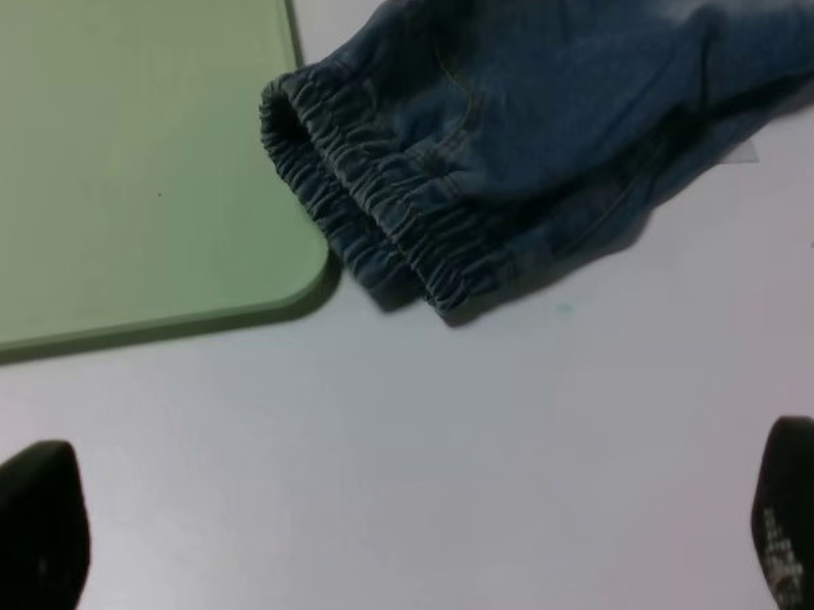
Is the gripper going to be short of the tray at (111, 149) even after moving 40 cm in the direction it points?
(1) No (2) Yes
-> (1) No
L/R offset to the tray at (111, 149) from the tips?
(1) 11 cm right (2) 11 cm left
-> (2) 11 cm left
